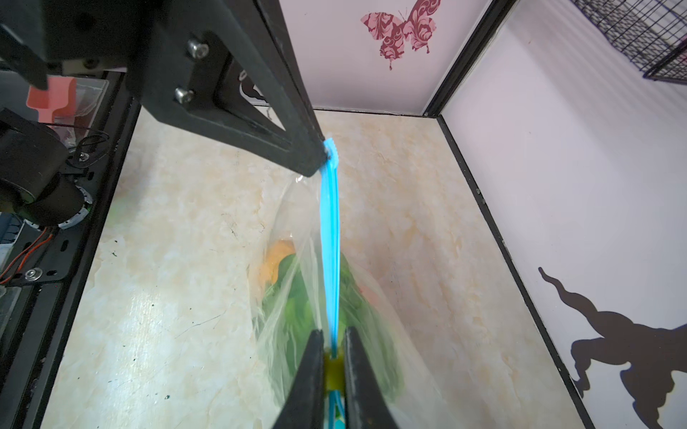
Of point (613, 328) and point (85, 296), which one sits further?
point (613, 328)

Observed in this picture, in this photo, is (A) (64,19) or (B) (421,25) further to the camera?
(B) (421,25)

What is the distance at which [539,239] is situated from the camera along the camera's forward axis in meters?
0.469

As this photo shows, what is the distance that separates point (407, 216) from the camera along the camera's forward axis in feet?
1.604

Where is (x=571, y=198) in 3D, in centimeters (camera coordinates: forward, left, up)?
(42.1, -41.7, 0.7)

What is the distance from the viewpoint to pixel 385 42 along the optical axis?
549 mm

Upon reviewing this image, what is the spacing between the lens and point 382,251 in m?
0.438

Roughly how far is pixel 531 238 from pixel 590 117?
0.218m

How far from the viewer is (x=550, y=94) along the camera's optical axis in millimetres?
445

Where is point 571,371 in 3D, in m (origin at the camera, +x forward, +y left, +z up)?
(0.418, -0.412, -0.273)

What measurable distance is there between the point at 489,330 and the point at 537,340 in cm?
9.4

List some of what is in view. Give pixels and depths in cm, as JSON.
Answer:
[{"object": "yellow slider", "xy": [333, 371], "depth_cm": 7.8}]

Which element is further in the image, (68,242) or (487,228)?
(487,228)

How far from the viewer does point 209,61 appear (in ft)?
0.322

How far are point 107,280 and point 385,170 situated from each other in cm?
50.1

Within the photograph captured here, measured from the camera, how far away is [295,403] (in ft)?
0.199

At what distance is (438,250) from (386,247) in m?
0.108

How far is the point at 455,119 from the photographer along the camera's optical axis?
65.8cm
